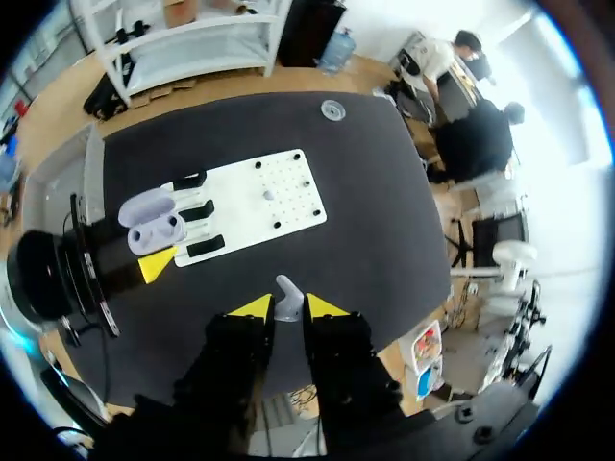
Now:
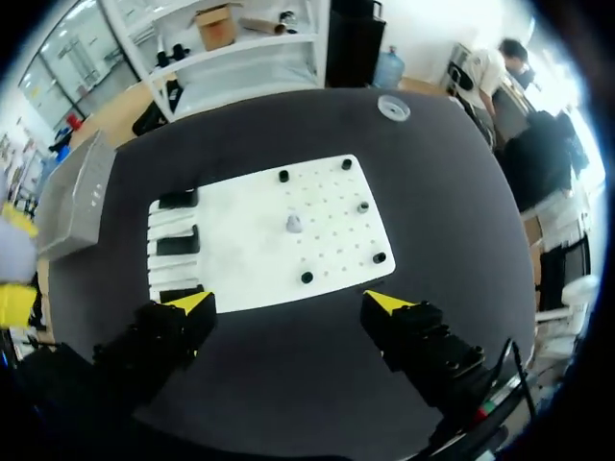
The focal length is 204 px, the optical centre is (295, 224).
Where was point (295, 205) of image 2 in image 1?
[266, 183]
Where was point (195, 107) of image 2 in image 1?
[148, 80]
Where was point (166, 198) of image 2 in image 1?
[180, 182]
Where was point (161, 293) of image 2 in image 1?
[188, 247]
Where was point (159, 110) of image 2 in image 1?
[112, 87]
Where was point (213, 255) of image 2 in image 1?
[220, 217]
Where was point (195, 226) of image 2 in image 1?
[210, 199]
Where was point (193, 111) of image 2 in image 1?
[146, 86]
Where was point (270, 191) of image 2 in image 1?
[251, 175]
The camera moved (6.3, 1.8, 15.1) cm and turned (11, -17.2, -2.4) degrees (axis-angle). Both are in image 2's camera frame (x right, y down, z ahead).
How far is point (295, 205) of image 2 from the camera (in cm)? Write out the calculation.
Same point in image 1: (266, 183)
Lens distortion: small
With the camera's turn undone = (266, 183) rotated by (-11, 17.2, 2.4) degrees = (329, 223)
Shift in x = 329 - 295 = 34 px
Pixels from centre = 329 - 295 = 34 px
Depth = (focal length * move right - pixels from centre * move ahead) / shift = (204 * 6.3 - 34 * 15.1) / 34 = (1285.2 - 513.4) / 34 = 771.8 / 34 = 22.7 cm
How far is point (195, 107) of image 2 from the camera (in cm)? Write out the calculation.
Same point in image 1: (148, 80)
Lens distortion: too large to triangulate
Estimated depth ~ 119.5 cm
